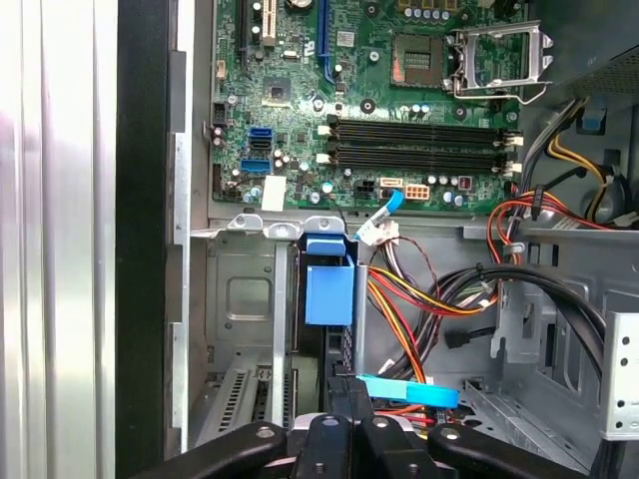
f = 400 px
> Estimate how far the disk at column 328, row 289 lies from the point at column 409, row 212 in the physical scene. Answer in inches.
approx. 6.8 in
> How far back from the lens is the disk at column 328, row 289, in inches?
approx. 6.8 in
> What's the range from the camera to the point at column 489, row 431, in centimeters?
approx. 26.7 cm
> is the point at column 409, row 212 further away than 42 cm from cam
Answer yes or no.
no
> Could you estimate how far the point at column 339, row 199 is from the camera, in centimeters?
approx. 31.3 cm
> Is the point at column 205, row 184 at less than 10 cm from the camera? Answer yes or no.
no
